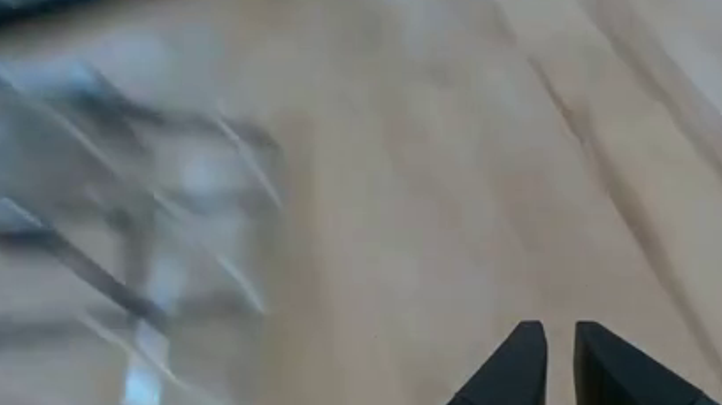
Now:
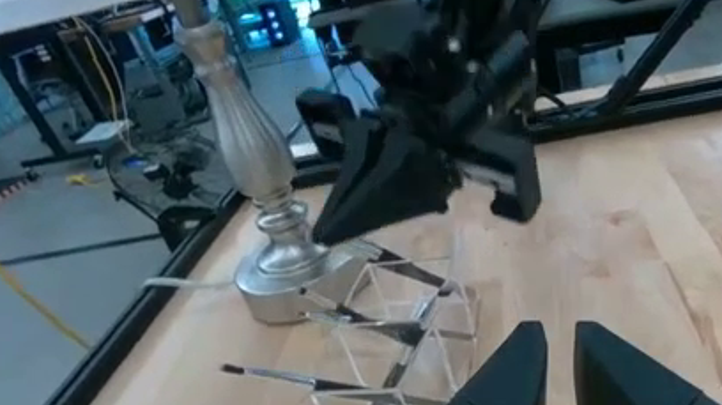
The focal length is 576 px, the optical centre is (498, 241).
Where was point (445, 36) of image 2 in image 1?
out of view
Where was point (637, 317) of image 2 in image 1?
[493, 127]
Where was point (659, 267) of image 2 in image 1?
[516, 56]
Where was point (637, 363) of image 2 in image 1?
on the gripper
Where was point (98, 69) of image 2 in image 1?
out of view
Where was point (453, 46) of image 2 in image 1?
out of view
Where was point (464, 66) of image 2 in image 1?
out of view
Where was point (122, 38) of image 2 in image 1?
out of view
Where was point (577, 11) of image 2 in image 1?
out of view
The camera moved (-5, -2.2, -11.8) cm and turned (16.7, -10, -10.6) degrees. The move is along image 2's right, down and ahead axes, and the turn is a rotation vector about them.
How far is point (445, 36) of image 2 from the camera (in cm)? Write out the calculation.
Same point in image 1: out of view, so can't triangulate
Estimated depth ~ 32.4 cm
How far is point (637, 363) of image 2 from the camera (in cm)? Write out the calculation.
Same point in image 1: it moves with the camera, so can't triangulate
Estimated depth ~ 8.4 cm
